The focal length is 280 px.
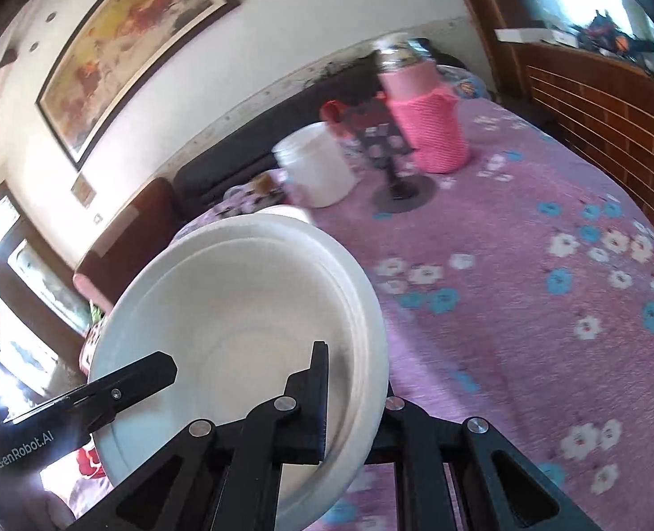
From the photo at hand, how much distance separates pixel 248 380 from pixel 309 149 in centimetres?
29.2

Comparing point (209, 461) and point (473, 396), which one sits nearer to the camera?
point (209, 461)

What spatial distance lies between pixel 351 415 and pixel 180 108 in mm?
1956

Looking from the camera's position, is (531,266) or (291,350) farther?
(531,266)

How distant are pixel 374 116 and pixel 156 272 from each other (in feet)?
0.888

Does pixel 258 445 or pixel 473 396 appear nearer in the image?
pixel 258 445

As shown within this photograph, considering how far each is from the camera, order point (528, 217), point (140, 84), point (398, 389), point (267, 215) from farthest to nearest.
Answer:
point (140, 84)
point (528, 217)
point (398, 389)
point (267, 215)

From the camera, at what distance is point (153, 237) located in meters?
1.469

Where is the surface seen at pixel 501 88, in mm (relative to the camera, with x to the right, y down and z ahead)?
(905, -947, 1001)

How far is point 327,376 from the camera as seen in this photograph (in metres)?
0.092

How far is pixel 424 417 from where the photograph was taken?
0.223ft

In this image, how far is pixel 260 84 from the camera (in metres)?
1.335

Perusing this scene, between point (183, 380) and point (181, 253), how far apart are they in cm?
7.5

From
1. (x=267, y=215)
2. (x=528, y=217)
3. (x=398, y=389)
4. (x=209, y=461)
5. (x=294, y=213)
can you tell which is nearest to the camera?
(x=209, y=461)

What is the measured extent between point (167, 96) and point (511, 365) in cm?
202.6

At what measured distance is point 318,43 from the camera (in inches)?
45.97

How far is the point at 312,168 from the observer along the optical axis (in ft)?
1.153

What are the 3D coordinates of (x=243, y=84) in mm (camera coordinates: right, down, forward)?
(-501, -1089, 1324)

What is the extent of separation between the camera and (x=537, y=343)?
0.138 metres

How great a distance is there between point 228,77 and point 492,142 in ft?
5.256

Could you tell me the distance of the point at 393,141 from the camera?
0.942ft

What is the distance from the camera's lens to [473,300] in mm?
187

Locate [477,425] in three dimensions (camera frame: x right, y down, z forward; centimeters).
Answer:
(4.5, 4.7, 6.2)
